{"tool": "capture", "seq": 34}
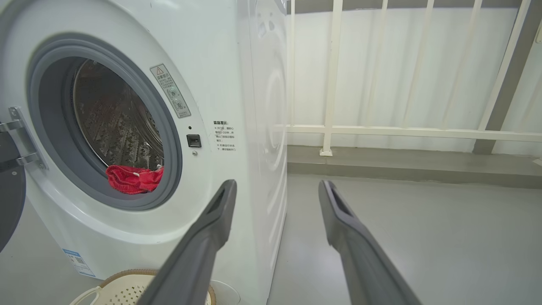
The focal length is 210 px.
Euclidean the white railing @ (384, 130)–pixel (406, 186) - 283 mm
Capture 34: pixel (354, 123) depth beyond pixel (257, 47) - 783 mm
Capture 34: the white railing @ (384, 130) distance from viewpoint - 1013 mm
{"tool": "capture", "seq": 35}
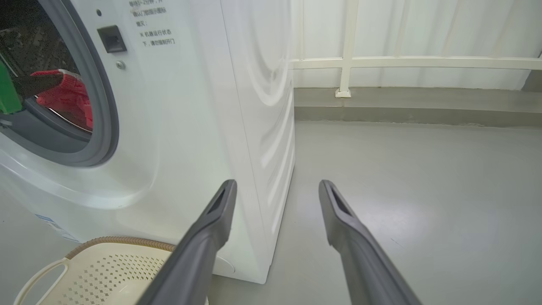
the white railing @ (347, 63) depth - 833 mm
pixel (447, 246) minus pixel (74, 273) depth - 70 mm
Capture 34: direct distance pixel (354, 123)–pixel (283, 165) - 639 mm
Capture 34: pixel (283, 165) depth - 641 mm
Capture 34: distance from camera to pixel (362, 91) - 1027 mm
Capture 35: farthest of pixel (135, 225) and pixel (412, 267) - pixel (412, 267)
